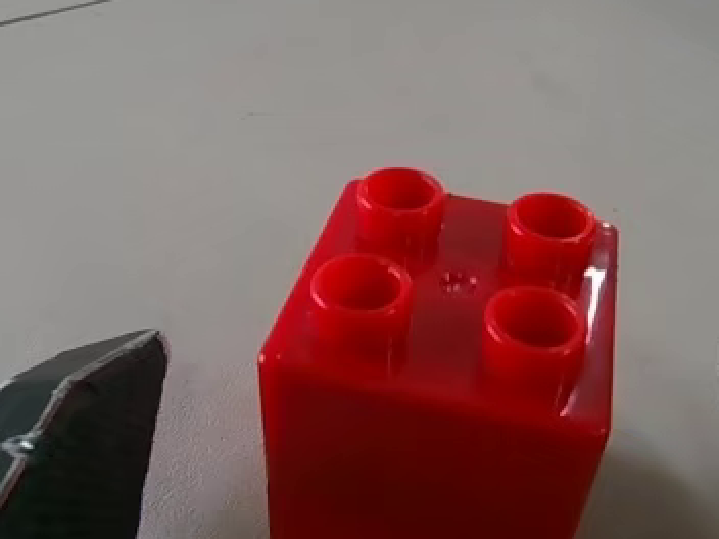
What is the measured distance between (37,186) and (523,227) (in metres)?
0.10

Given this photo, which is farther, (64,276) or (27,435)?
(64,276)

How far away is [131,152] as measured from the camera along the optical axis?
16.3 centimetres

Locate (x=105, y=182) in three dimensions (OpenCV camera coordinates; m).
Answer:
(-0.049, -0.017, 0.155)

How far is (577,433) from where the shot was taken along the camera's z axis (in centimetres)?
7.3

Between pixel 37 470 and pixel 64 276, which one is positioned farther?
pixel 64 276

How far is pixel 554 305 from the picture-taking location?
7.9cm

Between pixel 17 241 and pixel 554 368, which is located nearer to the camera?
pixel 554 368

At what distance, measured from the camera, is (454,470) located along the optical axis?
0.259ft

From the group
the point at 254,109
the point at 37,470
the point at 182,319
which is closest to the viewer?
the point at 37,470

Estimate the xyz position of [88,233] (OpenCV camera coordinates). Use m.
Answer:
(-0.047, -0.006, 0.142)

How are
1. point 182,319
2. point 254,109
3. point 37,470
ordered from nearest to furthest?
1. point 37,470
2. point 182,319
3. point 254,109

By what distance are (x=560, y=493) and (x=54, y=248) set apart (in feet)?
0.32

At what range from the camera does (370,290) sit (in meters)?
0.08

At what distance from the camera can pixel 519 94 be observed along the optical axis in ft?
0.62

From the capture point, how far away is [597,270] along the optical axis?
0.292ft

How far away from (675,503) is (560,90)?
11.7 cm

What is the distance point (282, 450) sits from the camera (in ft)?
0.28

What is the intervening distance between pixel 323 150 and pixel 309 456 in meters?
0.10

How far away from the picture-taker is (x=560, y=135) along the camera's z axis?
0.577ft

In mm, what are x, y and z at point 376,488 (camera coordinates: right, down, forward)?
(2, 23, 83)

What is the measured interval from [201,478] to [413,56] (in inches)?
5.17
